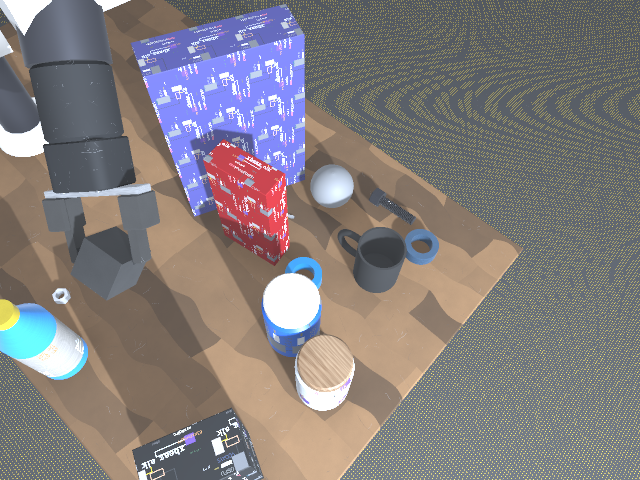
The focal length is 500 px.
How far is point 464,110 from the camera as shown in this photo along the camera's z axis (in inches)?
82.40

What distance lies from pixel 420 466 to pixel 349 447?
0.928 meters

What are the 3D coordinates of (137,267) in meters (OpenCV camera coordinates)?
(-0.157, 0.024, 0.429)

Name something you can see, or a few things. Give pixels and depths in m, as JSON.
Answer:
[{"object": "bottle", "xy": [40, 340], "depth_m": 0.559}]

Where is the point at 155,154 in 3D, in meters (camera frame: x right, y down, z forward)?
(-0.275, -0.143, 0.834)

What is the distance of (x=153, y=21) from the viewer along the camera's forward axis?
994 millimetres

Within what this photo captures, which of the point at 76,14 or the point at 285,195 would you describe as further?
the point at 285,195

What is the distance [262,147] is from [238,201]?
0.362 feet

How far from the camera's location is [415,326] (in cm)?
69.9

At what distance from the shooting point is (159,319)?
69.5 centimetres

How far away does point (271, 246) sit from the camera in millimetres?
686

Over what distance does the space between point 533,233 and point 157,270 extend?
4.857ft

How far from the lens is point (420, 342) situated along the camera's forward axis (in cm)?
68.8

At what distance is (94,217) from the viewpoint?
0.772m

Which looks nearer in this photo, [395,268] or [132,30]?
[395,268]

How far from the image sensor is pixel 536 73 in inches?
87.03

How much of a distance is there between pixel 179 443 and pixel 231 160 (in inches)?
12.44

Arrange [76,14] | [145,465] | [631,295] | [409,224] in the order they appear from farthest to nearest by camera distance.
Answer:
[631,295]
[409,224]
[145,465]
[76,14]
